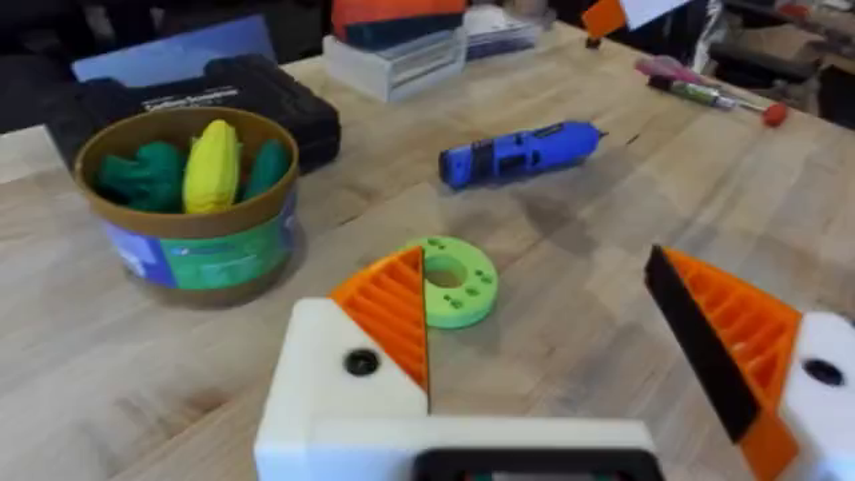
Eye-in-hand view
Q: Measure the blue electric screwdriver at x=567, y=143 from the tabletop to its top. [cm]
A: 4.2cm
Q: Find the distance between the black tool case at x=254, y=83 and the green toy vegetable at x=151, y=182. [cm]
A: 20.9cm
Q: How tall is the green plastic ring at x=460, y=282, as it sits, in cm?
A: 2.1cm
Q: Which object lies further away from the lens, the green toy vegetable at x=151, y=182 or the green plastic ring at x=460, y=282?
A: the green plastic ring
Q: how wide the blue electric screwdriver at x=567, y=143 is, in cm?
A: 4.5cm
